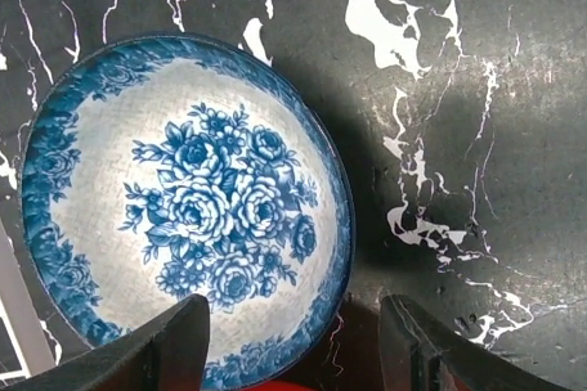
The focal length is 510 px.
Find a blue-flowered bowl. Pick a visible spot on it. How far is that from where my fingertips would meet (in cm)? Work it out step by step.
Where the fingertips would meet: pixel (293, 303), depth ~ 14.9 cm
Blue-flowered bowl: pixel (182, 171), depth ~ 20.6 cm
Forward = object depth - fingertip depth = 20.6 - 14.9 = 5.7 cm
Right of the fingertips ~ -4.9 cm
Down from the fingertips ~ -4.7 cm
Straight-line distance = sqrt(forward**2 + right**2 + down**2) = sqrt(5.7**2 + (-4.9)**2 + (-4.7)**2) = 8.9 cm
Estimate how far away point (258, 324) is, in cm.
19.4
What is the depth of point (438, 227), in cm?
20.0
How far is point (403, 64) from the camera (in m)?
0.189
